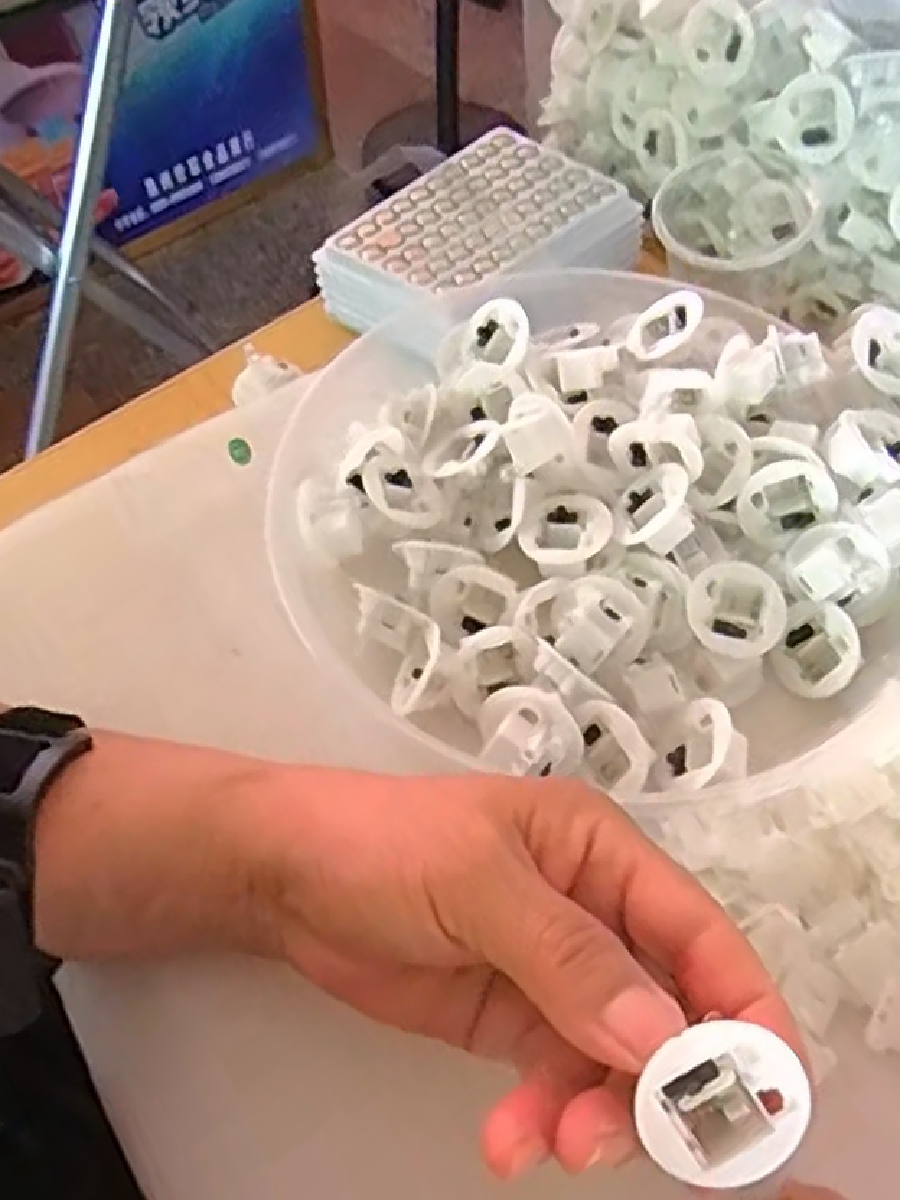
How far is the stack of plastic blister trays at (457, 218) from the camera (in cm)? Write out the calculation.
Edges: (315, 277), (637, 201)
Actual size ~ 15.3 cm
Apparent size = sqrt((637 - 315)**2 + (277 - 201)**2) = 331 px
Focal length ~ 950 px
Depth = focal length * actual size / apparent size = 950 * 15.3 / 331 = 43.9 cm
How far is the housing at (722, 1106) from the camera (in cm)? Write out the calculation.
Edges: (632, 1105), (812, 1105)
Actual size ~ 3.5 cm
Apparent size = 812 - 632 = 180 px
Depth = focal length * actual size / apparent size = 950 * 3.5 / 180 = 18.5 cm
